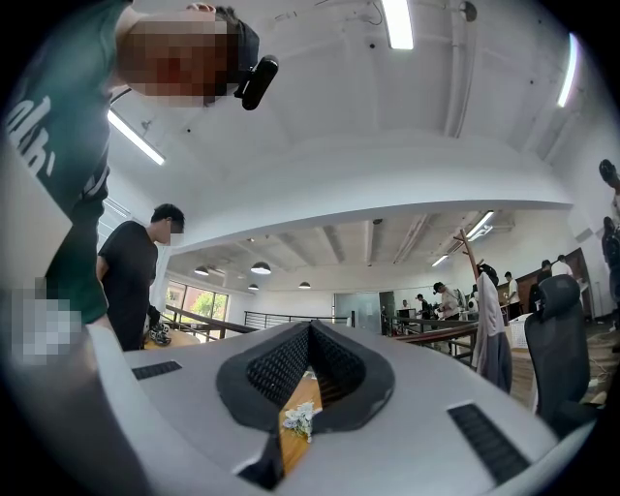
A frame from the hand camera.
Query: Camera-to-surface at (361, 298) range, in m? Reply in plain English.
Result: The distance from the camera to the surface at (361, 298) is 6.26 m.
Query: Of the two, the surface at (439, 179) and the surface at (203, 145), which one is farther back? Reply in plain English.
Result: Out of the surface at (439, 179) and the surface at (203, 145), the one further from the camera is the surface at (203, 145).
Query: From where this photo was taken, how far away is the surface at (327, 120), in m? Reply in plain English.
Result: The distance from the camera to the surface at (327, 120) comes out to 1.83 m.
